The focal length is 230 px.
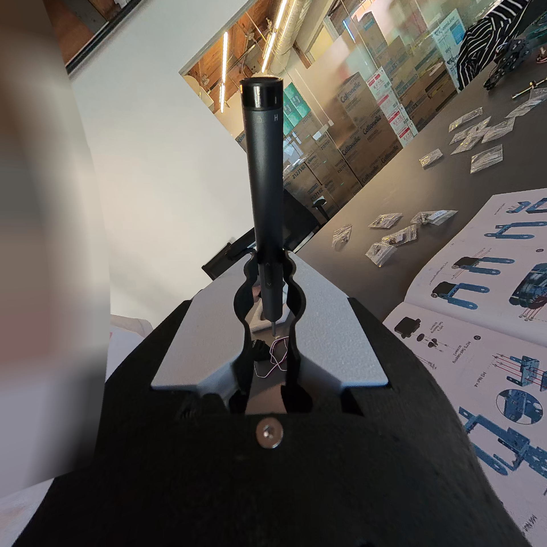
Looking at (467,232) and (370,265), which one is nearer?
(467,232)

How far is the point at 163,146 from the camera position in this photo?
2.241 meters

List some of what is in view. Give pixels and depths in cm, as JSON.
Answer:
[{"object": "dark grey pen-shaped electric screwdriver", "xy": [263, 165], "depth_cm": 10.0}]

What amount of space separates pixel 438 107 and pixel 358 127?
1.126 m

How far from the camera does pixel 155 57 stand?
81.32 inches

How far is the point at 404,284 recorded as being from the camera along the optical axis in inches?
12.85

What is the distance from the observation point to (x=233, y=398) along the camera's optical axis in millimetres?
397

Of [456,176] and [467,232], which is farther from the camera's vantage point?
[456,176]

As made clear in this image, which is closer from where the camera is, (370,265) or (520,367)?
(520,367)

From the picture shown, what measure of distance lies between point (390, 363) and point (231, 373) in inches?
1.88

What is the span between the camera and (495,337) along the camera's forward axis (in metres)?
0.209

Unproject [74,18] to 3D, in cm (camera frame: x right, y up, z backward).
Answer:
(-165.6, 212.1, -191.0)

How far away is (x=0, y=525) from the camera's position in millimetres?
200

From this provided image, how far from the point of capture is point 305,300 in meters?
0.094

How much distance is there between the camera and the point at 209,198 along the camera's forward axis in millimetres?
2451

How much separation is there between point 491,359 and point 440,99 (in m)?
3.957

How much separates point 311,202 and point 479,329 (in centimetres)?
276.9

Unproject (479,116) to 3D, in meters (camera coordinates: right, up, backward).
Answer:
(0.456, 0.347, -0.507)
